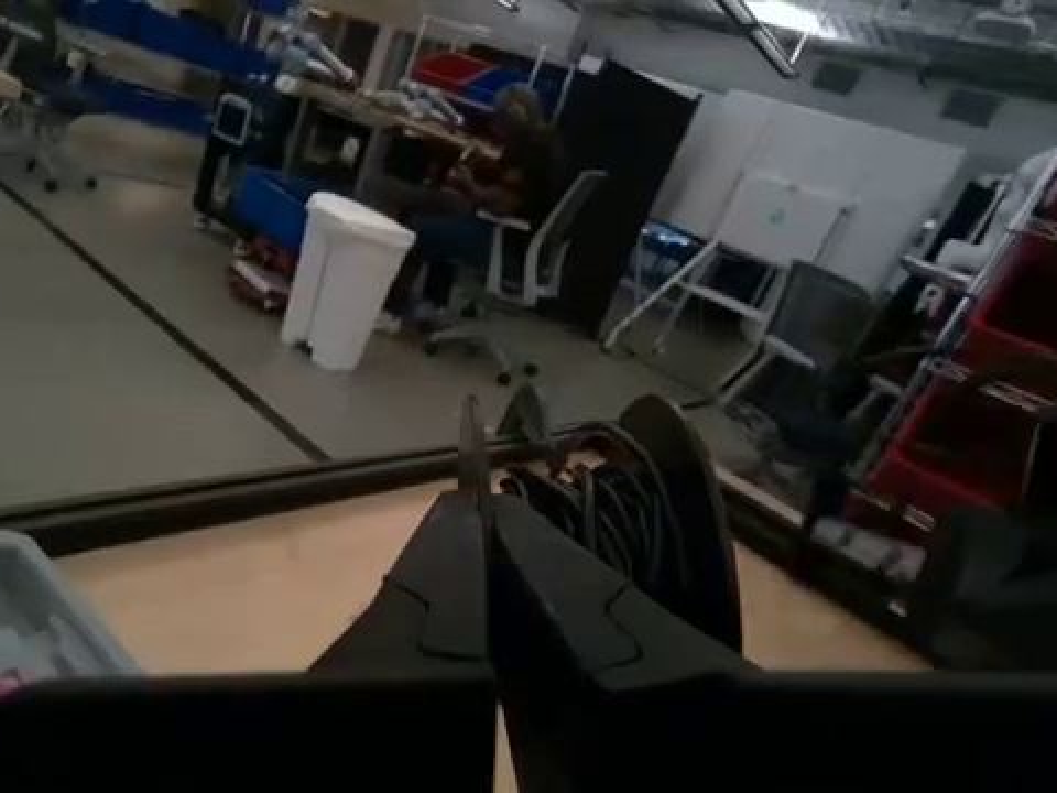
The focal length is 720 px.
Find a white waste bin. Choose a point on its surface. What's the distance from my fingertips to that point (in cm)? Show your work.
Where the fingertips would meet: at (493, 527), depth ≈ 11.0 cm
White waste bin: at (357, 245), depth ≈ 277.8 cm
Forward = object depth - fingertip depth = 277.8 - 11.0 = 266.8 cm
Right of the fingertips ≈ -28.1 cm
Down from the fingertips ≈ -62.9 cm
Distance = √(forward² + right² + down²) = √(266.8² + (-28.1)² + (-62.9)²) = 275.6 cm
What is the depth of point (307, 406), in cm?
256.5
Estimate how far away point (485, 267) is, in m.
3.38
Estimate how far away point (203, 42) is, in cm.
476.0
